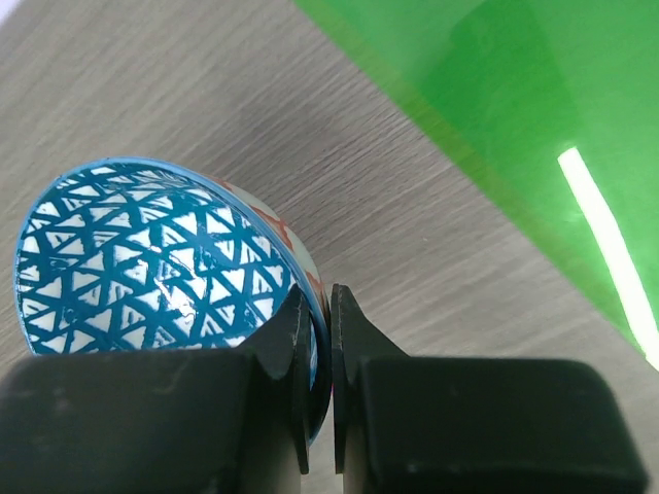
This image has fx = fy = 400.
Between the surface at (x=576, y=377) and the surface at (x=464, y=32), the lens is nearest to the surface at (x=576, y=377).
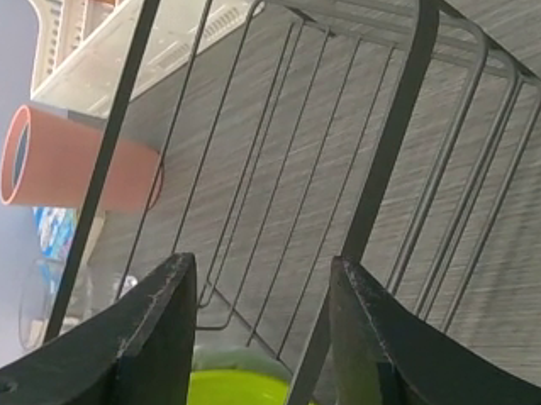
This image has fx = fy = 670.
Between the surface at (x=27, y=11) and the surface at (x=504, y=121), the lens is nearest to the surface at (x=504, y=121).
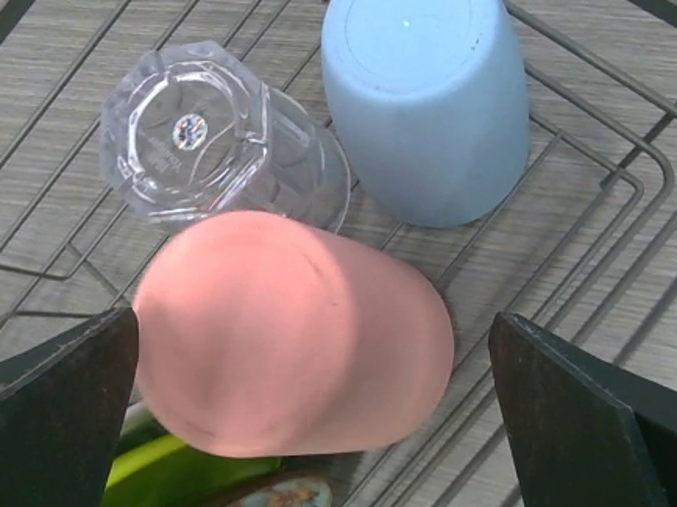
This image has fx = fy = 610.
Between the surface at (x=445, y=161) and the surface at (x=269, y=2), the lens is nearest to the surface at (x=445, y=161).
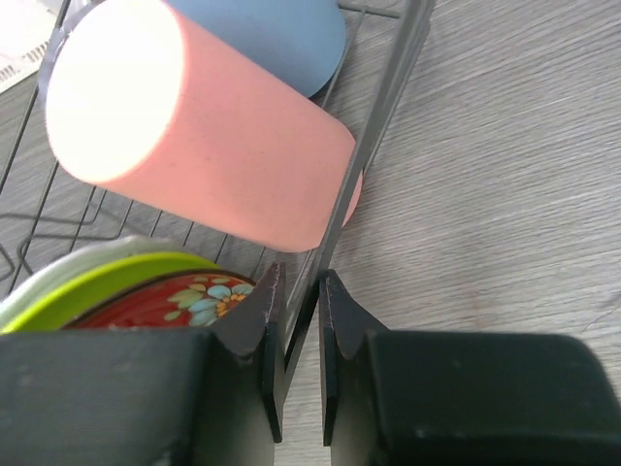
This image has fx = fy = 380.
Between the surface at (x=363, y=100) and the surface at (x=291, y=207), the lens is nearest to the surface at (x=291, y=207).
